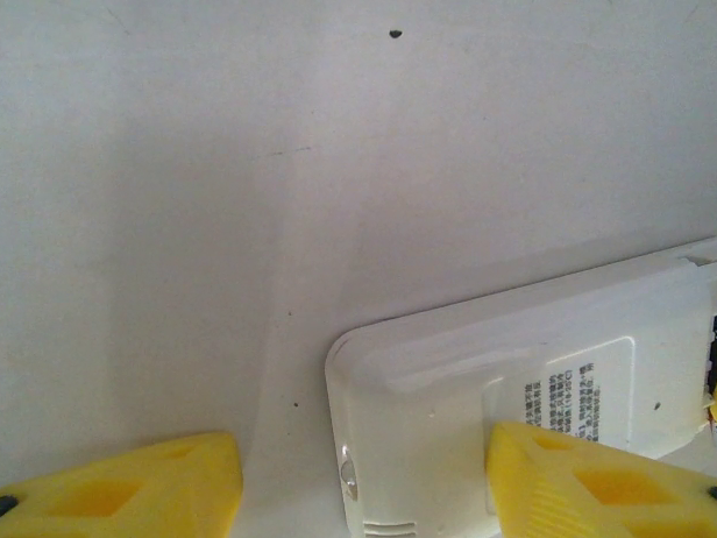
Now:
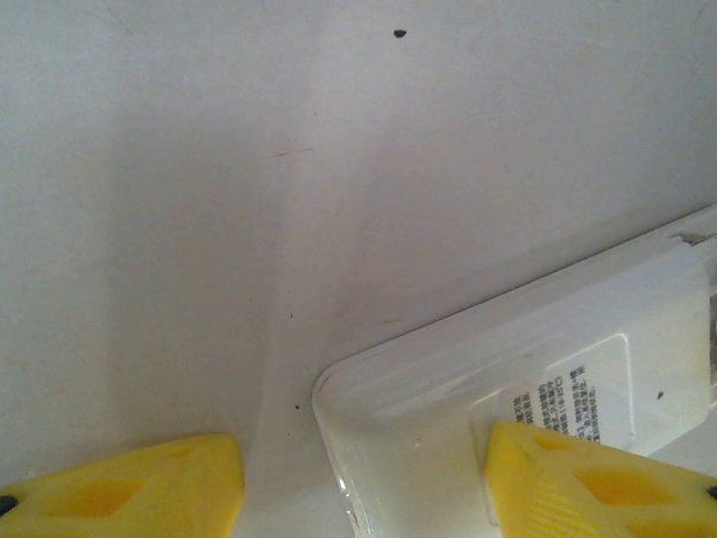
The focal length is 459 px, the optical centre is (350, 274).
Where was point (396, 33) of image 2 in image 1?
[392, 33]
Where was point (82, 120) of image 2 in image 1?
[81, 119]
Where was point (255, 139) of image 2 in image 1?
[253, 138]
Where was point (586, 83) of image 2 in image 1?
[580, 82]
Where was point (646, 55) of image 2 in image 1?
[640, 55]
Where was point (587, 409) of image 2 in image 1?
[590, 408]
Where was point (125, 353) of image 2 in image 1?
[123, 353]
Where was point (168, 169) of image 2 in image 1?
[166, 168]
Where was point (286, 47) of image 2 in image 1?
[283, 47]
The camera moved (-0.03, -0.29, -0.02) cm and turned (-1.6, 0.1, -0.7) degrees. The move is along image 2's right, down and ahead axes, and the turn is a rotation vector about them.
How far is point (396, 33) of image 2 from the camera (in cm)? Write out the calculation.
Match in image 1: (392, 33)
Lens distortion: small
With the camera's turn undone = (392, 33) rotated by (1.6, -0.1, 0.7) degrees = (395, 17)
Parallax in y = 17 - 33 = -16 px
Pixels from centre = 17 - 274 = -257 px
Depth = (focal length · move down - pixels from centre · move ahead) / parallax = (459 · (-0.29) - (-257) · (-0.02)) / (-16) = (-133.11 - 5.14) / (-16) = -138.25 / (-16) = 8.6 cm
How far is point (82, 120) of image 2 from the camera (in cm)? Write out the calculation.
Match in image 1: (81, 119)
Lens distortion: small
With the camera's turn undone = (81, 119) rotated by (1.6, -0.1, 0.7) degrees = (79, 101)
Parallax in y = 101 - 120 = -19 px
Pixels from centre = 101 - 274 = -173 px
Depth = (focal length · move down - pixels from centre · move ahead) / parallax = (459 · (-0.29) - (-173) · (-0.02)) / (-19) = (-133.11 - 3.46) / (-19) = -136.57 / (-19) = 7.2 cm
